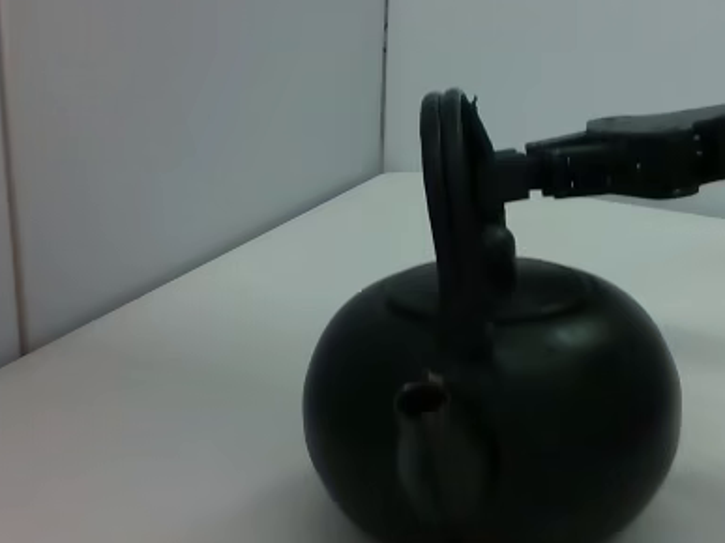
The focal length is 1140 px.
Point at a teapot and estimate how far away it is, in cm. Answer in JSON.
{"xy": [493, 392], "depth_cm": 36.8}
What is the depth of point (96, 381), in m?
0.53
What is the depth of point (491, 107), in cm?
85.6
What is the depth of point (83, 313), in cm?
59.3
